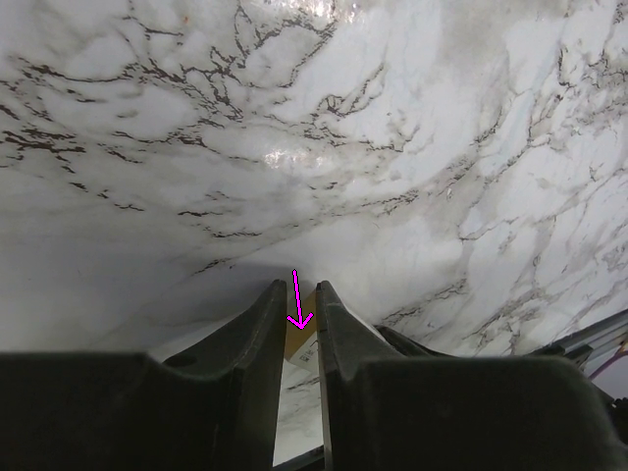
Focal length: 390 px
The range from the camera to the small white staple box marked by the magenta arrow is 15.2 centimetres.
